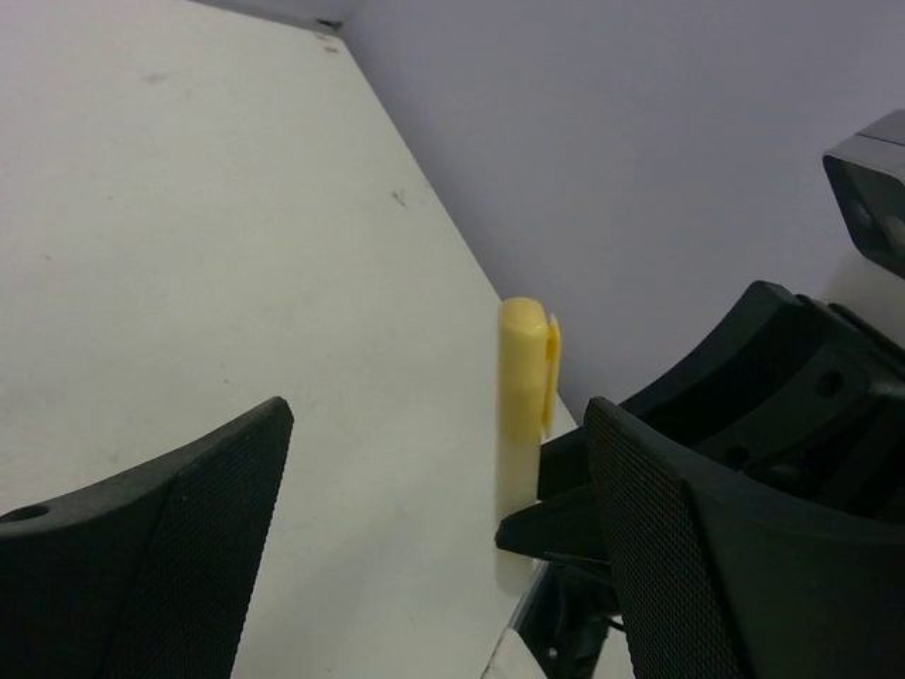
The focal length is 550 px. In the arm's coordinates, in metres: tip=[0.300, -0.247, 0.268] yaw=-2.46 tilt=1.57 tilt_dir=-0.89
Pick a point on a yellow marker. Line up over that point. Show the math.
Yellow marker: pixel (529, 338)
Going straight down, the gripper lands at: (77, 622)
Gap right in the picture ≈ 0.010 m
Gap up in the picture ≈ 0.023 m
Picture right, in the arm's axes = (cos(yaw), sin(yaw)) = (cos(-2.46), sin(-2.46)) = (-0.777, -0.630)
Picture up, in the arm's axes = (-sin(yaw), cos(yaw)) = (0.630, -0.777)
Move = gap right × picture right + gap up × picture up = 0.010 × (-0.777, -0.630) + 0.023 × (0.630, -0.777) = (0.007, -0.024) m
Goal = tip + move = (0.300, -0.247) + (0.007, -0.024) = (0.307, -0.271) m
Length of the move = √(0.007² + (-0.024)²) = 0.025 m
Already lined up (within 0.02 m)? 0.025 ≥ 0.02, so no
